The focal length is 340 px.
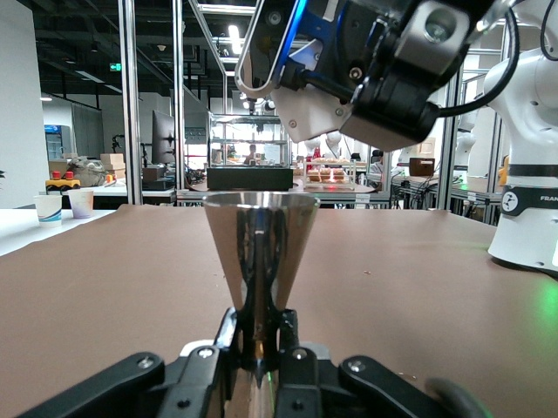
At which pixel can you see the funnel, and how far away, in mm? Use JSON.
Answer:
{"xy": [261, 248], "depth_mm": 119}

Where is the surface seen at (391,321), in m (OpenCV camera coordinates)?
(0.132, 0.131, 0.405)

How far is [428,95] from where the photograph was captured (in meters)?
0.187

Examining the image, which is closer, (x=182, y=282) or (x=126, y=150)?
(x=182, y=282)

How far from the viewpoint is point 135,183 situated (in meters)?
1.210

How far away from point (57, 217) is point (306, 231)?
1.035m

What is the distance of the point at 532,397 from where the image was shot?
0.917 feet

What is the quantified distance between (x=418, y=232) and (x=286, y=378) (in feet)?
2.879

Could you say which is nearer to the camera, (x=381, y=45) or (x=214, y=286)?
(x=381, y=45)

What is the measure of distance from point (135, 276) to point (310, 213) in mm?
489

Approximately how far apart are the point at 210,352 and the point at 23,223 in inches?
42.83

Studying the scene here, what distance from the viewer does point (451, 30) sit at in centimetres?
16.6

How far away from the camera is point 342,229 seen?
0.921 metres

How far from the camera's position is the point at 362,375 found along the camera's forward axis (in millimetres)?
105

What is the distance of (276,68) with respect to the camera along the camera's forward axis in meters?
0.221

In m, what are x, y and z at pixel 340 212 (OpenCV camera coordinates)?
(0.204, 0.000, 1.177)

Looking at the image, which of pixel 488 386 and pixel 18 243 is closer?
pixel 488 386

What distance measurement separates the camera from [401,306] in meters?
0.446
